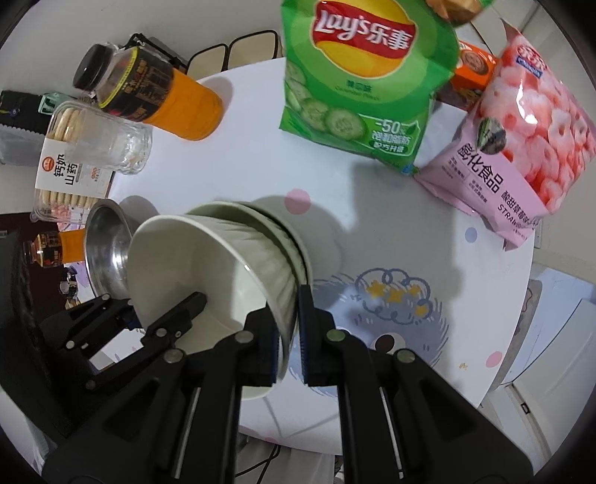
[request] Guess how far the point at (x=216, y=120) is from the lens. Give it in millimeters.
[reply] Around 227mm.
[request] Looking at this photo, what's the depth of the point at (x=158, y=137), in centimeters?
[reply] Around 26.6cm.
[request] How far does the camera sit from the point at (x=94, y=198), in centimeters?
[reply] Around 29.5cm.
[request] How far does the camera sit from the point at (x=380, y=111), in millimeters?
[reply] Around 121mm.
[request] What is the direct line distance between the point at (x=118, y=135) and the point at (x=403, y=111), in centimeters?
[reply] Around 31.6cm.
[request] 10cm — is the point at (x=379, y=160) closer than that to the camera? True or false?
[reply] False.
